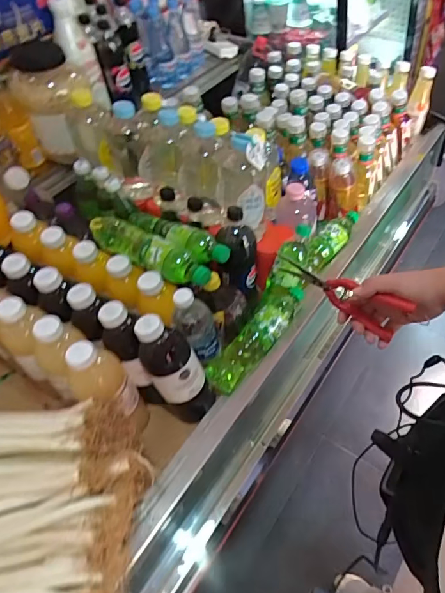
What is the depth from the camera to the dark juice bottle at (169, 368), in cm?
73.9
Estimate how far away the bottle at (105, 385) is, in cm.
72.5
